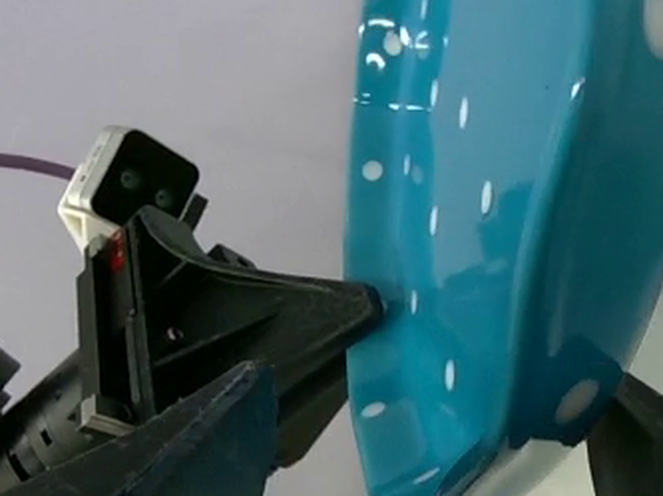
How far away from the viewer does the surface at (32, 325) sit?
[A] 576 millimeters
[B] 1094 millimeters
A
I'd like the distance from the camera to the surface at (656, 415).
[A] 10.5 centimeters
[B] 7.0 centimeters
A
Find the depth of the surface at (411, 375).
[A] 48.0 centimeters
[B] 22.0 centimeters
B
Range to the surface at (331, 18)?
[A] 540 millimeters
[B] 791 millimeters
A
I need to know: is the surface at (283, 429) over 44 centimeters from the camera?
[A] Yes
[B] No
B
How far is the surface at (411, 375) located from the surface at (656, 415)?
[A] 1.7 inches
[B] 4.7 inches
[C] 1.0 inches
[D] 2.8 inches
B
